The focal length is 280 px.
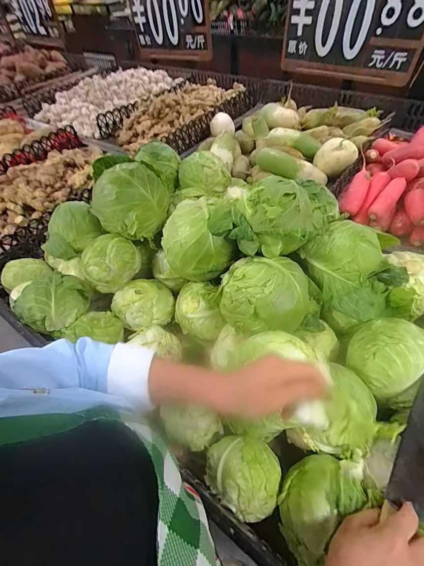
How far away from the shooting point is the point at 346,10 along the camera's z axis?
0.520 meters

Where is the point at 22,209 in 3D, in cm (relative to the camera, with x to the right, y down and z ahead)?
(-70.5, -27.2, 105.0)

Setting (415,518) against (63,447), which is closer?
(63,447)

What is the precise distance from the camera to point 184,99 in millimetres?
1503

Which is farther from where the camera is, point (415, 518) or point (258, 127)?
point (258, 127)

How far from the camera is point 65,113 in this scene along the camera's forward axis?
1.696 metres

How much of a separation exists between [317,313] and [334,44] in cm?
53.2

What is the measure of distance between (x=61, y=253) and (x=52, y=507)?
64.3 centimetres

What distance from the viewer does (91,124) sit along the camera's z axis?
62.49 inches

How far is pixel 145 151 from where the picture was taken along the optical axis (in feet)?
2.808

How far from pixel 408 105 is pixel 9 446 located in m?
1.651

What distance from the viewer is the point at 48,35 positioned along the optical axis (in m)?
1.086

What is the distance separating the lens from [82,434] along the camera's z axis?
25.7 centimetres

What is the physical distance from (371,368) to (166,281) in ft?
1.601

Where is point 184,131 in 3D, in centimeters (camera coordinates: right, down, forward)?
(-12.9, -70.3, 130.8)

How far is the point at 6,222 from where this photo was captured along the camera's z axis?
1.010 metres

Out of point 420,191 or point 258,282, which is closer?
point 258,282

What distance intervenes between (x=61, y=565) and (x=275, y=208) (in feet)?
1.700

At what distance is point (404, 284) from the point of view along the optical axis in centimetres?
60.3

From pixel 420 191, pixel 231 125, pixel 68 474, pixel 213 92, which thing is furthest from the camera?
pixel 213 92

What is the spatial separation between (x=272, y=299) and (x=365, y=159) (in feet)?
2.768

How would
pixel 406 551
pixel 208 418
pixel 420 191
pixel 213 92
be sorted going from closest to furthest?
1. pixel 406 551
2. pixel 208 418
3. pixel 420 191
4. pixel 213 92

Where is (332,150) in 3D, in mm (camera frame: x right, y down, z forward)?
(415, -456, 974)
